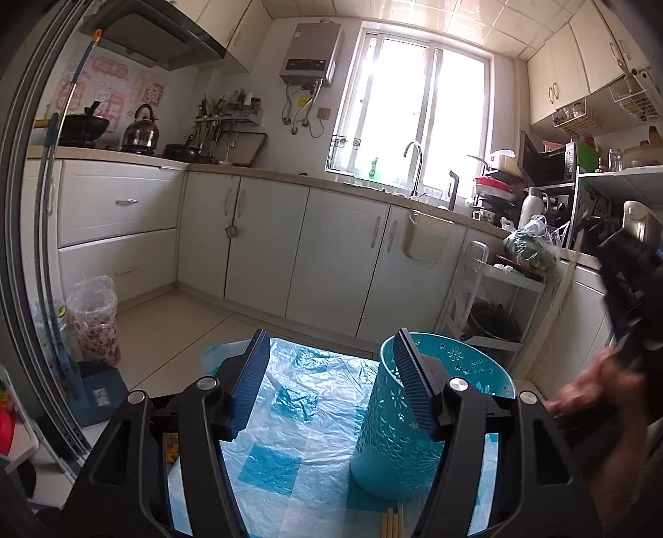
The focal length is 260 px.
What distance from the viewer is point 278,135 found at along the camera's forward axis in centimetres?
156.9

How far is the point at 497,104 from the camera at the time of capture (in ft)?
4.095

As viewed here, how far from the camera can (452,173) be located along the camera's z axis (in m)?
1.310

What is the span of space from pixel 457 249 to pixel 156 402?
1160 mm

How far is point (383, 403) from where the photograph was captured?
6.83 inches

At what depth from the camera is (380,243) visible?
1093mm

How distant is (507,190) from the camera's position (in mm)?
1121

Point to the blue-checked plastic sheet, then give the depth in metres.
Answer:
[290,446], 0.231 metres

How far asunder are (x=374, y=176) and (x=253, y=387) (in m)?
1.666

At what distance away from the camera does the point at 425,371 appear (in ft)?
0.273

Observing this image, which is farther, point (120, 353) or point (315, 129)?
point (315, 129)

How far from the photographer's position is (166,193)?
3.580 ft

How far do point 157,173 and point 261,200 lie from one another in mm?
569

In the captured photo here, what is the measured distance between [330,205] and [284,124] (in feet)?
2.965

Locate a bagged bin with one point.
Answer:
(93, 323)

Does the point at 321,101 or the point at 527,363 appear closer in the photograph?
the point at 527,363

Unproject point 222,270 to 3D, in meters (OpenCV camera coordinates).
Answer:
(-0.569, 0.003, 1.273)

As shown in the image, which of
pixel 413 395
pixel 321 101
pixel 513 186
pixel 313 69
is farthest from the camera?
pixel 321 101

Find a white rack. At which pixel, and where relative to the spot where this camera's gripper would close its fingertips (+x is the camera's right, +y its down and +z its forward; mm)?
(492, 297), offset (753, 96, 871)

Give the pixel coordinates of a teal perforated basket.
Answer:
(414, 431)

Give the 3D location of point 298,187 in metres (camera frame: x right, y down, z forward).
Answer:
(-0.142, -0.373, 1.109)
